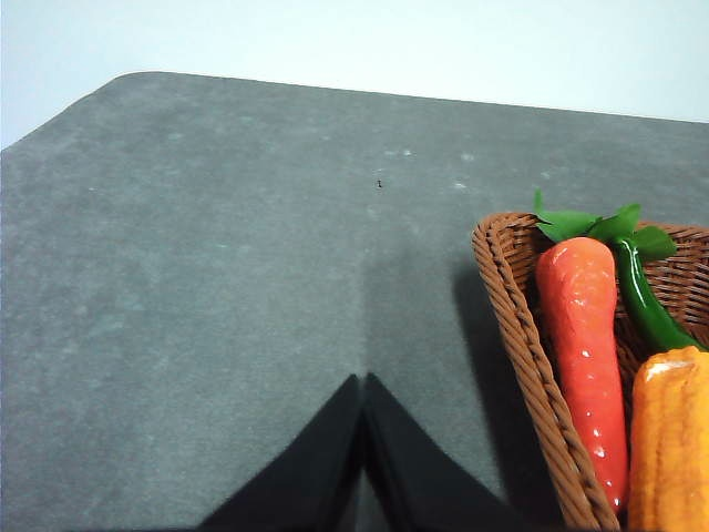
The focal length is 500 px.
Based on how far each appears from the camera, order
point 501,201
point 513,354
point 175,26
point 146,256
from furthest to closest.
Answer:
point 175,26, point 501,201, point 146,256, point 513,354

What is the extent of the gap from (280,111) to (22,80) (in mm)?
390

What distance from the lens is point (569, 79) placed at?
0.706 metres

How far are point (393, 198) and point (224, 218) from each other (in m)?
0.152

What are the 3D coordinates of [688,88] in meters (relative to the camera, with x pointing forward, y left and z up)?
(0.713, -0.452, 0.251)

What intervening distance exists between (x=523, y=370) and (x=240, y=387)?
14.7 centimetres

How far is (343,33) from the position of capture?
0.673 m

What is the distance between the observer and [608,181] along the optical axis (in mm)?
535

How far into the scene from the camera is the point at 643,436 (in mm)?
211

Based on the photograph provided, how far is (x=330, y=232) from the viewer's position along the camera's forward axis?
0.405m

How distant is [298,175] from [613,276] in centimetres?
30.3

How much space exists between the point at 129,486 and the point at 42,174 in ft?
1.072

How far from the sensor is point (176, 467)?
9.00 inches

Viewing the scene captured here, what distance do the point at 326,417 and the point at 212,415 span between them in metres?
0.173

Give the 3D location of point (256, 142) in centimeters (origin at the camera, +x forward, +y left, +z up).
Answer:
(53.6, 12.0, 13.1)

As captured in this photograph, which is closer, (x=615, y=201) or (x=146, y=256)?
(x=146, y=256)

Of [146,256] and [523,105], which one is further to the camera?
[523,105]

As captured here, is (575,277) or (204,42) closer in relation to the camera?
(575,277)

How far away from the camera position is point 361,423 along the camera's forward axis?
0.102 m

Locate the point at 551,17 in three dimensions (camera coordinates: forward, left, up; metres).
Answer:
(0.658, -0.237, 0.323)

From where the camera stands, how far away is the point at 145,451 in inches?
9.19

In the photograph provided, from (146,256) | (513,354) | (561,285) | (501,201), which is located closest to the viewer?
(513,354)

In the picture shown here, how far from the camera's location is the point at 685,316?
0.329 meters
